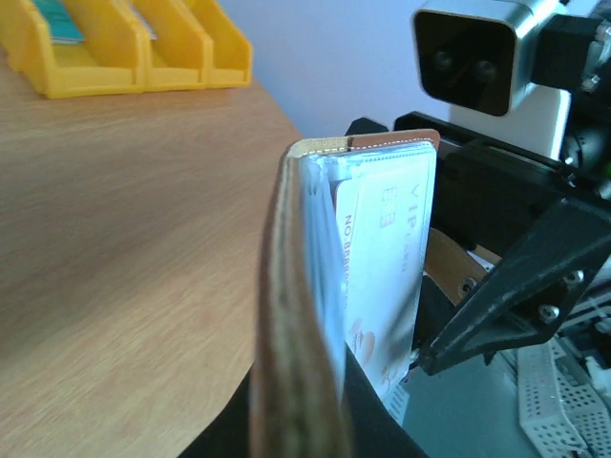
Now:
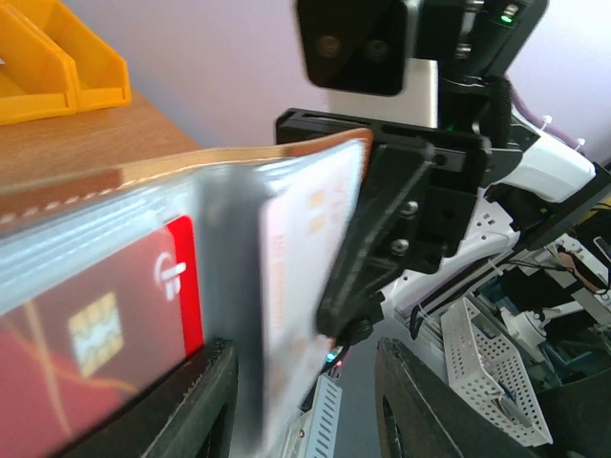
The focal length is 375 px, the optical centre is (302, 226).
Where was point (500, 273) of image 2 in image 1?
[602, 315]
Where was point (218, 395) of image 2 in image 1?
on the gripper
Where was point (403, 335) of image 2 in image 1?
[476, 359]
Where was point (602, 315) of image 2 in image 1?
out of view
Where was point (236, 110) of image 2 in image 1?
[343, 104]
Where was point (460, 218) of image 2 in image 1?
moved
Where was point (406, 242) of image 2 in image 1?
moved
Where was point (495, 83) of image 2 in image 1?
out of view
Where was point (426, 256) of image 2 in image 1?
moved
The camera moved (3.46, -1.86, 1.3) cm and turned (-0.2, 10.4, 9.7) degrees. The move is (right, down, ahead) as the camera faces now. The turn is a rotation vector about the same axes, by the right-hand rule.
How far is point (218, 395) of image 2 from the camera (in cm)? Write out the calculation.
In image 1: it moves with the camera, so can't triangulate
Estimated depth ≈ 7.8 cm
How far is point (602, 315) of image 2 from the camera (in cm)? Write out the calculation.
In image 1: out of view, so can't triangulate
Estimated depth ≈ 70.8 cm
